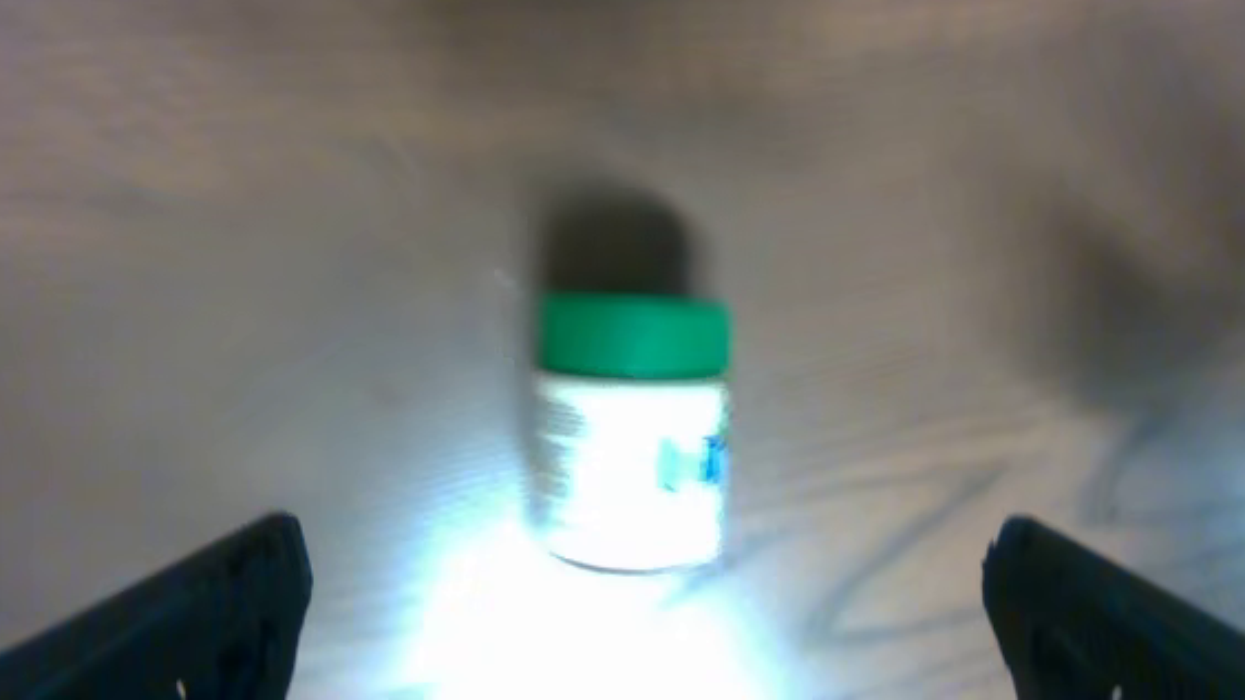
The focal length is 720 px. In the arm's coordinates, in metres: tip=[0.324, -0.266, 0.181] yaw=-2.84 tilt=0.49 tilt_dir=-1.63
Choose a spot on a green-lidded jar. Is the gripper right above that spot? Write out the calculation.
Green-lidded jar: pixel (632, 347)
Where the gripper would land: (558, 407)
Offset right in the image ~ 0.022 m
Offset up in the image ~ 0.019 m
Image right, in the arm's axes = (cos(yaw), sin(yaw)) = (cos(-2.84), sin(-2.84)) = (-0.955, -0.297)
Image up, in the arm's axes = (-sin(yaw), cos(yaw)) = (0.297, -0.955)
Move = offset right * image right + offset up * image up = 0.022 * (-0.955, -0.297) + 0.019 * (0.297, -0.955) = (-0.015, -0.025) m
Target = tip + move = (0.324, -0.266) + (-0.015, -0.025) = (0.309, -0.291) m
Distance to move = sqrt((-0.015)**2 + (-0.025)**2) = 0.029 m
Lined up (within 0.02 m)? 0.029 >= 0.02, so no
